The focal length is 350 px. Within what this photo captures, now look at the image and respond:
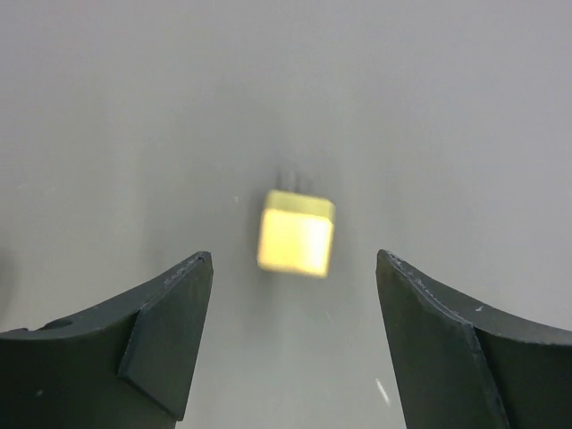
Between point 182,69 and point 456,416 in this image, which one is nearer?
point 456,416

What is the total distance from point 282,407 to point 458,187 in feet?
0.64

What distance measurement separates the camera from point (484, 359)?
6.4 centimetres

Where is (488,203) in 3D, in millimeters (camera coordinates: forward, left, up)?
(263, -150, 9)

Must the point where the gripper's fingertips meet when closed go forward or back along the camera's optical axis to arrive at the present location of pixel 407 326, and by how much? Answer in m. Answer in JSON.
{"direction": "back", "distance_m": 0.042}

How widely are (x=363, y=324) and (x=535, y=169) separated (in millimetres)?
191

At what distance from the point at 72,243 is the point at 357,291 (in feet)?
0.59

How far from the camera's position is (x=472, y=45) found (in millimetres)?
289

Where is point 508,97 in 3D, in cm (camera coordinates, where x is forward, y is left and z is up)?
(28.5, -18.0, 9.7)

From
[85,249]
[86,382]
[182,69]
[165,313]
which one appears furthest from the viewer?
[182,69]

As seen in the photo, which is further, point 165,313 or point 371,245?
point 371,245

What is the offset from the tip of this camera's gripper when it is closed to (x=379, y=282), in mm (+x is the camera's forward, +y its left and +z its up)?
(-6, -36, -9)

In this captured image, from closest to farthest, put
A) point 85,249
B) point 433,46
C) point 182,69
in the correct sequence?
1. point 85,249
2. point 182,69
3. point 433,46

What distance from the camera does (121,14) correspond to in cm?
23.8

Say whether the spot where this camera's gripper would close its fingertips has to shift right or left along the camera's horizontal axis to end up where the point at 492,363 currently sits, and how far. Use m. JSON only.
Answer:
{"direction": "right", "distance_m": 0.035}

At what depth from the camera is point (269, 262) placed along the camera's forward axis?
20.4cm

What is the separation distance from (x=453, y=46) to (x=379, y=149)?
0.12 metres

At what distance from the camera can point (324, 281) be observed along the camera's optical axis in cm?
22.8

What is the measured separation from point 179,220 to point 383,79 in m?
0.18

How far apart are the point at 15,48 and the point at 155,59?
8.5 cm

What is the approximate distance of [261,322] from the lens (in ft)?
0.71

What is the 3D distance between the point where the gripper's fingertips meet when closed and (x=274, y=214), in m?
0.06

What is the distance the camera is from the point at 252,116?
0.790ft

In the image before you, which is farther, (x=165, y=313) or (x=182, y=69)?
(x=182, y=69)

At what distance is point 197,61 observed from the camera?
24.1cm

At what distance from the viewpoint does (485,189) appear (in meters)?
0.26

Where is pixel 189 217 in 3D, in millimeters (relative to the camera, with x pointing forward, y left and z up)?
(220, 64, -2)
